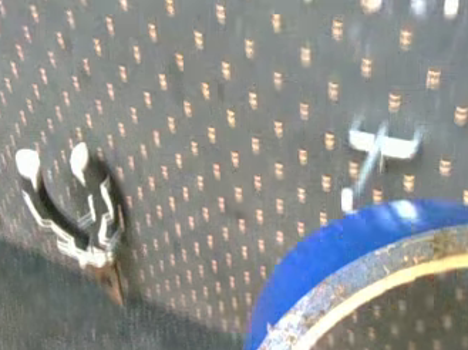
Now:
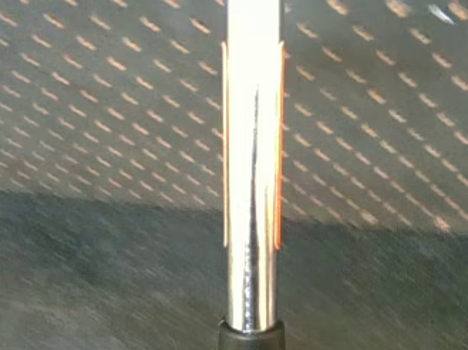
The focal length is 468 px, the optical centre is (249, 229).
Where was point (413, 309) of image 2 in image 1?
out of view
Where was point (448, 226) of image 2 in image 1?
out of view
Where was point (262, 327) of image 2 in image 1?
moved
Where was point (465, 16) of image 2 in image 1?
out of view
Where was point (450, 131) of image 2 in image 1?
out of view
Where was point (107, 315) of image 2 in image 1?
out of view
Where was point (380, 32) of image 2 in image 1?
out of view
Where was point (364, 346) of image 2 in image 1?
out of view
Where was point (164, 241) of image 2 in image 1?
out of view
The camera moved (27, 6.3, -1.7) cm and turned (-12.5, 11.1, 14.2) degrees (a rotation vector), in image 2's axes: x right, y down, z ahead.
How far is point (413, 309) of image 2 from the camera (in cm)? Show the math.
Match in image 1: out of view, so can't triangulate
Depth ≈ 31.8 cm
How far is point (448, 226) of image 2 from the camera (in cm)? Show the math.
Match in image 1: out of view, so can't triangulate
Depth ≈ 33.0 cm
